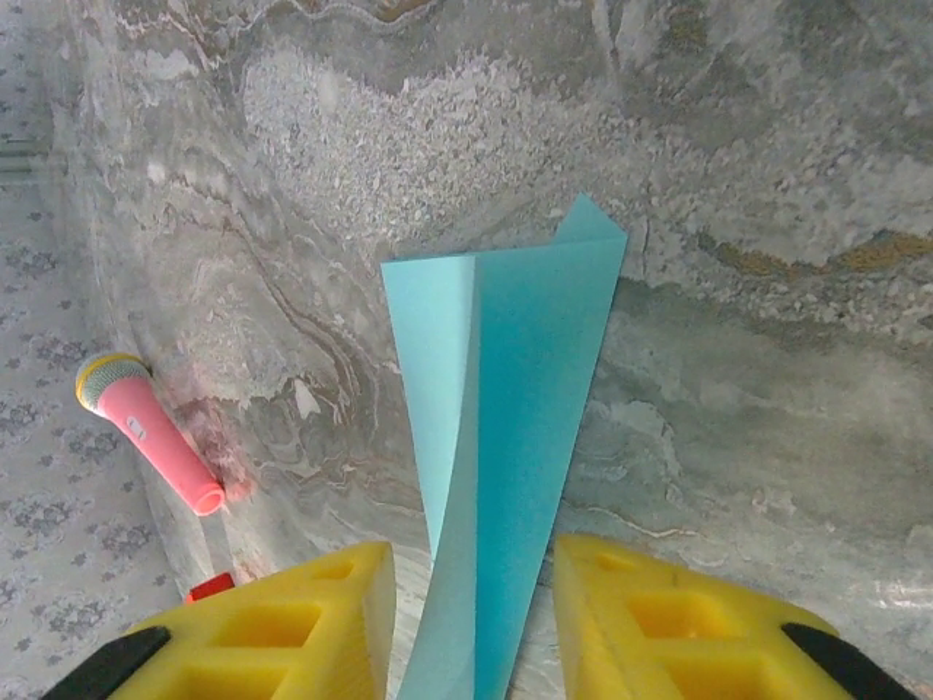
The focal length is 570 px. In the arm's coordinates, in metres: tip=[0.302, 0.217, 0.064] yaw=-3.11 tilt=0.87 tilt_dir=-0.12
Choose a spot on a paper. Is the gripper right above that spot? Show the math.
Paper: at (497, 328)
Going straight down, the gripper lands at: (644, 465)
Error right in the image: about -0.030 m
Error up in the image: about 0.027 m
Image right, in the arm's axes = (cos(yaw), sin(yaw)) = (cos(-3.11), sin(-3.11)) = (-1.000, -0.032)
Image up, in the arm's axes = (-sin(yaw), cos(yaw)) = (0.032, -1.000)
Move = error right * image right + error up * image up = -0.030 * (-1.000, -0.032) + 0.027 * (0.032, -1.000) = (0.031, -0.026) m
Goal = tip + move = (0.302, 0.217) + (0.031, -0.026) = (0.333, 0.191) m
Length of the move = sqrt(0.031^2 + (-0.026)^2) = 0.040 m
Lined up (within 0.02 m)? 0.040 >= 0.02, so no
